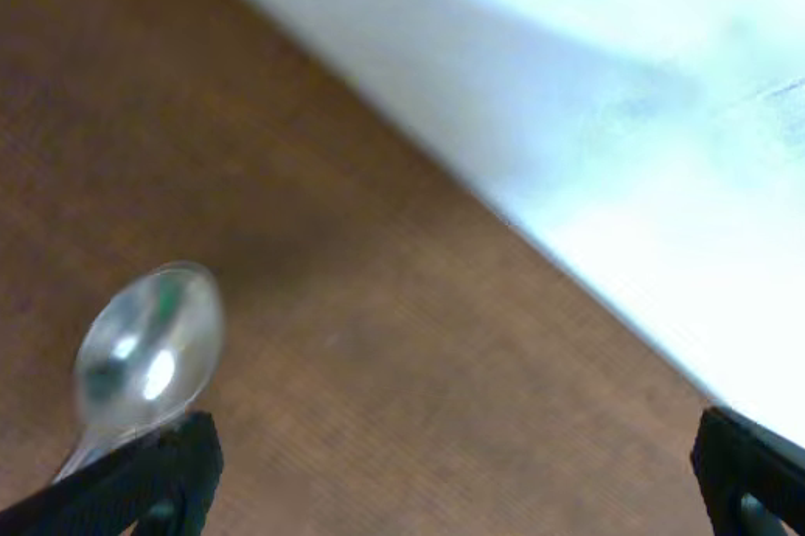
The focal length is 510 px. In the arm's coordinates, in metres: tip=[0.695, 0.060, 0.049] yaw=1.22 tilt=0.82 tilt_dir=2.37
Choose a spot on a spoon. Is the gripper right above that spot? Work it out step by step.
Spoon: at (153, 344)
Spot straight below the gripper: (384, 423)
Error right in the image ≈ -0.058 m
Error up in the image ≈ 0.019 m
Image right, in the arm's axes = (cos(yaw), sin(yaw)) = (cos(1.22), sin(1.22)) = (0.344, 0.939)
Image up, in the arm's axes = (-sin(yaw), cos(yaw)) = (-0.939, 0.344)
Move = error right · image right + error up · image up = -0.058 · (0.344, 0.939) + 0.019 · (-0.939, 0.344) = (-0.038, -0.048) m
Target = tip + move = (0.695, 0.060) + (-0.038, -0.048) = (0.657, 0.012) m
Length of the move = √((-0.038)² + (-0.048)²) = 0.061 m
Lined up (within 0.02 m)? 0.061 ≥ 0.02, so no
